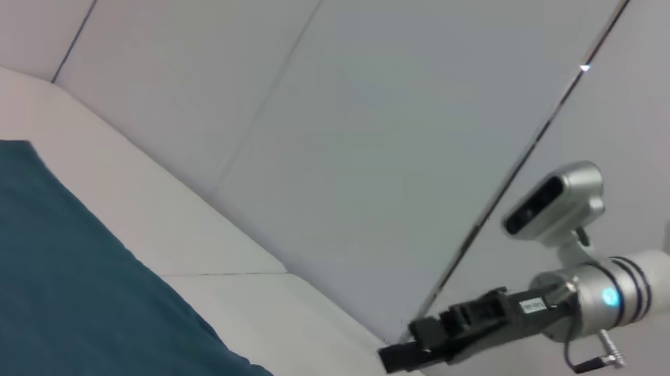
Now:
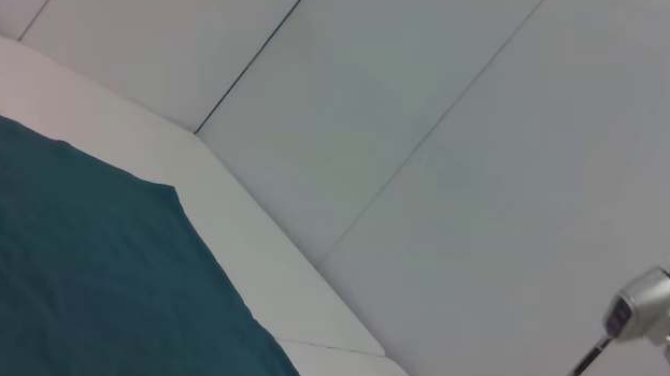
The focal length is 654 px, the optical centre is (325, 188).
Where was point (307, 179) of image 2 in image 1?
[181, 112]
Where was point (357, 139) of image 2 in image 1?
[225, 62]
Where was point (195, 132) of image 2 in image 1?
[52, 80]
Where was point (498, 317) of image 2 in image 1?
[386, 214]
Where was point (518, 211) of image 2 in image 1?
[391, 109]
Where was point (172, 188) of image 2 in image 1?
[27, 142]
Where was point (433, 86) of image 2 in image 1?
out of view
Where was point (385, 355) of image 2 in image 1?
[286, 271]
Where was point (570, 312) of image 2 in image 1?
[449, 197]
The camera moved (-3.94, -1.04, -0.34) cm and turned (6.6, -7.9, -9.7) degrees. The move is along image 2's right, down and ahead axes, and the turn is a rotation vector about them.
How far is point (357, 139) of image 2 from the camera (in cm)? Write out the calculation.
Match in image 1: (225, 62)
Lens distortion: small
With the camera's turn undone = (225, 62) rotated by (-6.6, 7.9, 9.7) degrees = (332, 132)
Parallax in x = 332 - 357 = -25 px
Pixels from centre = 332 - 325 = 7 px
Depth = (focal length * move right - pixels from centre * move ahead) / parallax = (654 * (-3.94) - 7 * (-0.34)) / (-25) = (-2576.76 - (-2.38)) / (-25) = -2574.38 / (-25) = 103.0 cm
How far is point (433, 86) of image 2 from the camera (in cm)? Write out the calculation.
Match in image 1: out of view, so can't triangulate
Depth by eye: about 99.7 cm
